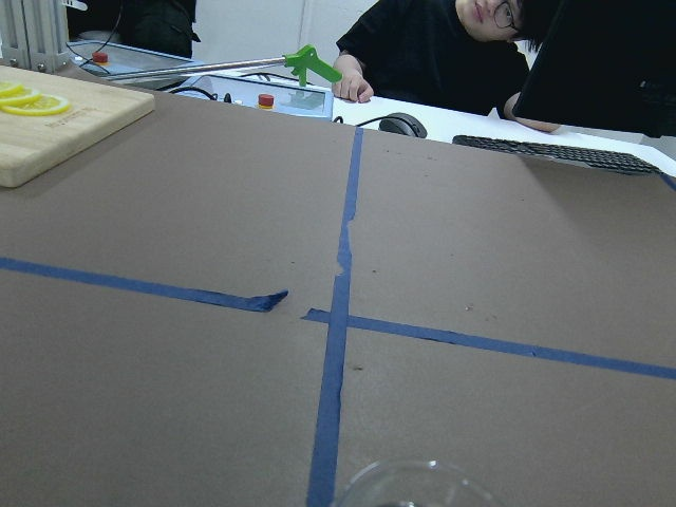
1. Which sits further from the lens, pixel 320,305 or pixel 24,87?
pixel 24,87
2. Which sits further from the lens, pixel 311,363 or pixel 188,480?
pixel 311,363
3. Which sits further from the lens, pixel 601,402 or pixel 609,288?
pixel 609,288
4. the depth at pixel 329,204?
41.4 cm
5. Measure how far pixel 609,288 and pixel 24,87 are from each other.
53.9 cm
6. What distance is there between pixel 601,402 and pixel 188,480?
20.8 cm
